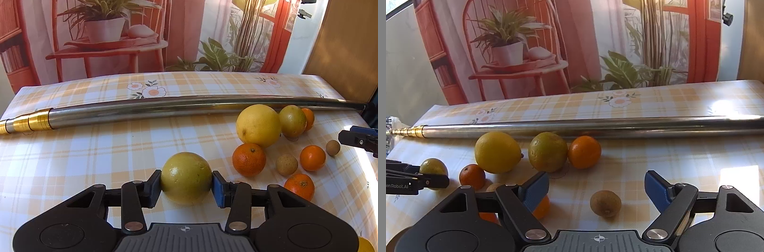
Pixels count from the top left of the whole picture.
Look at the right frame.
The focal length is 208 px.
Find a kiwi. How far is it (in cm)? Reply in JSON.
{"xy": [605, 203], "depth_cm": 17.9}
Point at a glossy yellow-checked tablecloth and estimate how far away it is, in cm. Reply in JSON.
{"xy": [741, 176], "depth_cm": 19.2}
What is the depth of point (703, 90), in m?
0.356
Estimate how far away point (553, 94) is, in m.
0.761
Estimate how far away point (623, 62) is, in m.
0.641
